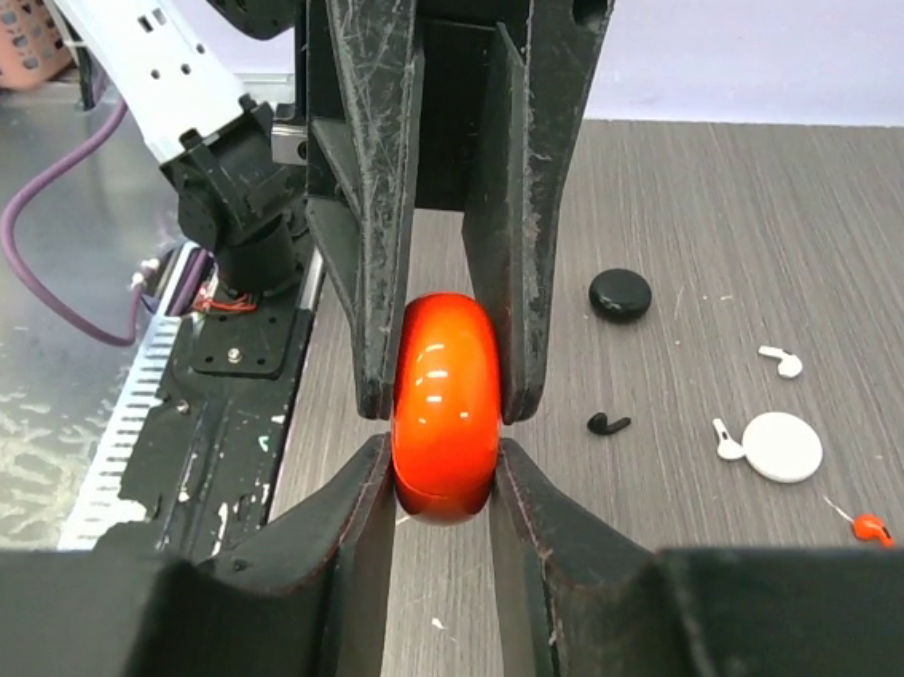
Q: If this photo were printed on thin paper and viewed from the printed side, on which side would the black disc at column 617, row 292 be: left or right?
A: right
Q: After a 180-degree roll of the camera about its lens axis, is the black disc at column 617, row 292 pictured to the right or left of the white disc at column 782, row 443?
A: right
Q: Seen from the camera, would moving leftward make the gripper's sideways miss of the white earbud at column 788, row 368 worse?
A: yes
